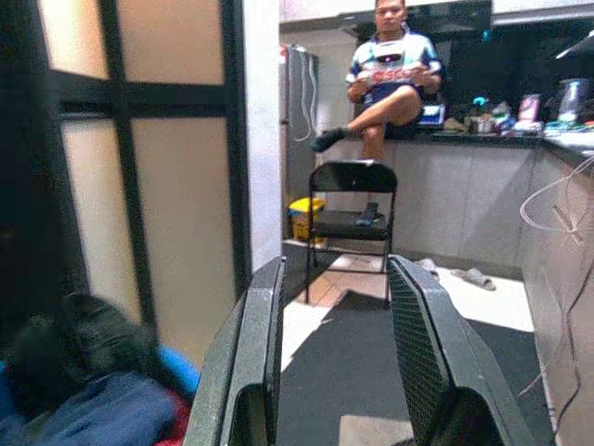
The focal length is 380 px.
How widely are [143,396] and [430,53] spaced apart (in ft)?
6.395

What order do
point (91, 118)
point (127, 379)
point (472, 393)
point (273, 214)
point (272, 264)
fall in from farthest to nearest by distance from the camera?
point (273, 214) > point (91, 118) > point (127, 379) > point (272, 264) > point (472, 393)

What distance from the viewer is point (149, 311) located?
1041 millimetres

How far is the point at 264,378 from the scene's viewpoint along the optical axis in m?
0.069

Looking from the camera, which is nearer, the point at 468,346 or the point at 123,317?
the point at 468,346

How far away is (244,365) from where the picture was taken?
71mm

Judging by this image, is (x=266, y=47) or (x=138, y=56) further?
(x=266, y=47)

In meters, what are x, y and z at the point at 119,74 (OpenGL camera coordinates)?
(-0.413, 0.329, -0.879)

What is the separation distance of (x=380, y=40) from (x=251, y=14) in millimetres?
1030

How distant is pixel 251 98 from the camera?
109.3cm

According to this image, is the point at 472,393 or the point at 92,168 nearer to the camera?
the point at 472,393

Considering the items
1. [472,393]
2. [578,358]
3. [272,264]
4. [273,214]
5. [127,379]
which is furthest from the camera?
[273,214]

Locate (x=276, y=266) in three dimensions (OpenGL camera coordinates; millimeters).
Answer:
(-6, -14, -107)

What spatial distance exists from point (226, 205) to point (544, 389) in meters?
1.180

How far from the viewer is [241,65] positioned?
102.5cm

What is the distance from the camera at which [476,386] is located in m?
0.067

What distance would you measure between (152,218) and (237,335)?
99.3 cm

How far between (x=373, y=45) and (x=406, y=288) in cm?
200.5

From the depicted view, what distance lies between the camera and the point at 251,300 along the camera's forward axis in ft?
0.285

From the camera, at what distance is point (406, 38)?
1831 mm

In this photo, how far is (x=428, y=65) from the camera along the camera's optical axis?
1834 mm

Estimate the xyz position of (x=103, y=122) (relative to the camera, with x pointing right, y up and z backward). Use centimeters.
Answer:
(-44.2, 21.5, -86.3)
